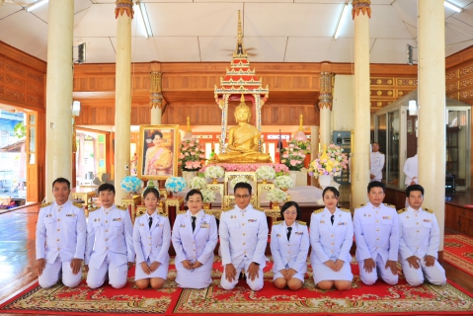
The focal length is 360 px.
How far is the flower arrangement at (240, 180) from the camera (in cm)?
507.4
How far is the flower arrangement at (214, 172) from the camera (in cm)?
512.5
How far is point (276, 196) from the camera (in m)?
4.75
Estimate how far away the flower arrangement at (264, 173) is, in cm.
500.4
